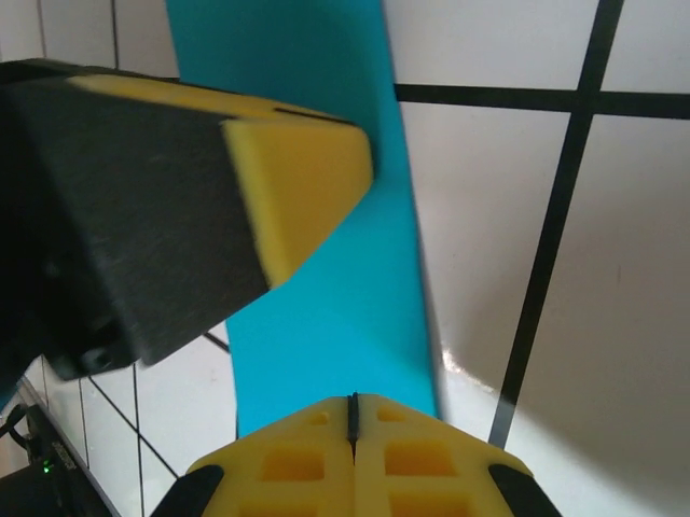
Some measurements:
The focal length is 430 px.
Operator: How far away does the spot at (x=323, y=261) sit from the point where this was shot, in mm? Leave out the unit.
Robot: 128
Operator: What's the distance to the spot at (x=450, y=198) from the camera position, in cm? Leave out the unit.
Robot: 9.9
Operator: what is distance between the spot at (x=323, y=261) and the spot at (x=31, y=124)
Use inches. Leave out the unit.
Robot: 3.1
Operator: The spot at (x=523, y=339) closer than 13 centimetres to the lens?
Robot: Yes
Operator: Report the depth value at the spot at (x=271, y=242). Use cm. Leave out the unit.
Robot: 8.6
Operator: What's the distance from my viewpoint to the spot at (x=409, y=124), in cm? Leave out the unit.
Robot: 10.2
